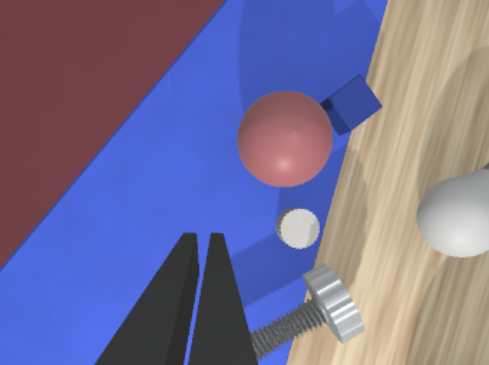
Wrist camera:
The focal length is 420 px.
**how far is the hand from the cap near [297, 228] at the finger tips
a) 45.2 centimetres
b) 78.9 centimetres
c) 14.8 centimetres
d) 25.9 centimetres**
c) 14.8 centimetres

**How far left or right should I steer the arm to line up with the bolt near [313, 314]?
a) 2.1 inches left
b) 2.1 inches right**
b) 2.1 inches right

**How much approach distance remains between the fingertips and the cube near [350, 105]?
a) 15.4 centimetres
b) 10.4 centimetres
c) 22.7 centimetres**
a) 15.4 centimetres

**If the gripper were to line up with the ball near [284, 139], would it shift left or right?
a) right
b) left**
a) right

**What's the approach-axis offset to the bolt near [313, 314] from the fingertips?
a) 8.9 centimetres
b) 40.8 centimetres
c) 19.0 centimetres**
a) 8.9 centimetres

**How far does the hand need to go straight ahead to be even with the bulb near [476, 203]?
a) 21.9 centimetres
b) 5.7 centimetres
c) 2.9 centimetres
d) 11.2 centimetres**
d) 11.2 centimetres

